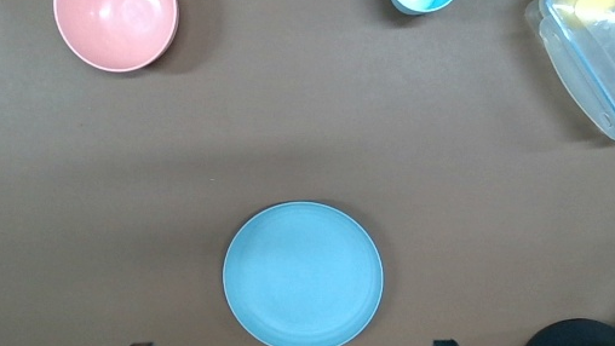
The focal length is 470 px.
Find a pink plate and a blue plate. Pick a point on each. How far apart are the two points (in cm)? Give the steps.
Pink plate: pixel (115, 9), depth ≈ 54.8 cm
Blue plate: pixel (302, 272), depth ≈ 60.1 cm
Offset across the image ≈ 38.7 cm
Depth offset = 60.1 - 54.8 = 5.3 cm
Straight-line distance = sqrt(offset across the image^2 + depth offset^2) = sqrt(38.7^2 + 5.3^2) = 39.1 cm
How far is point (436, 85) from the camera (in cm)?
55.9
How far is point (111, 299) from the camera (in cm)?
62.2
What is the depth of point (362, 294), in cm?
60.1
